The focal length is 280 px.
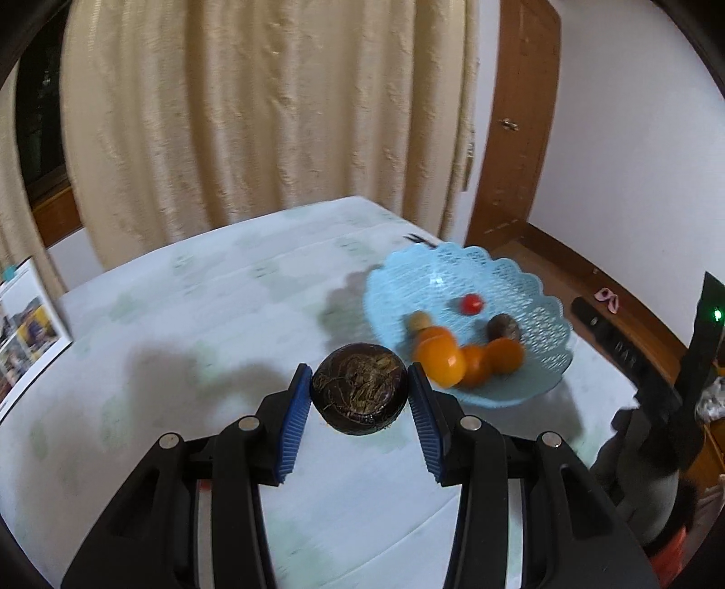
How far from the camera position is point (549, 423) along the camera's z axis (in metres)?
0.20

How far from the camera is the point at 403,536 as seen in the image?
0.14 m

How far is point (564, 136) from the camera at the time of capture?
1.43 meters

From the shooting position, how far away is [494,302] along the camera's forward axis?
311 mm

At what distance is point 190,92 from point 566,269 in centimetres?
258.2

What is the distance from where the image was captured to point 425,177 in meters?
0.85

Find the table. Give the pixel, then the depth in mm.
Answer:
[190,345], 259 mm

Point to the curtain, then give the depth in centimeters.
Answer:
(272, 113), 50.5 centimeters

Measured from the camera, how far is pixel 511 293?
303 millimetres

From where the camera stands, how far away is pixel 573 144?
4.610 feet

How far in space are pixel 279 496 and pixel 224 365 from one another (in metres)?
0.14

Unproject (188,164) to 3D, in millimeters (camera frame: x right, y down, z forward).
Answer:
(-410, -322, 515)

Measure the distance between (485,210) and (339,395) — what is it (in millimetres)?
1700

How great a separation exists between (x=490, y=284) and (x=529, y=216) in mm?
2238

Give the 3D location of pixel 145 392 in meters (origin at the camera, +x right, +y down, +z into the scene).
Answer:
(-0.216, 0.093, 0.207)

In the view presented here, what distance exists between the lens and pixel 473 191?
1321 millimetres

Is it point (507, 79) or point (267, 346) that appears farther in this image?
point (507, 79)

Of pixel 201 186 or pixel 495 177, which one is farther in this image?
pixel 495 177
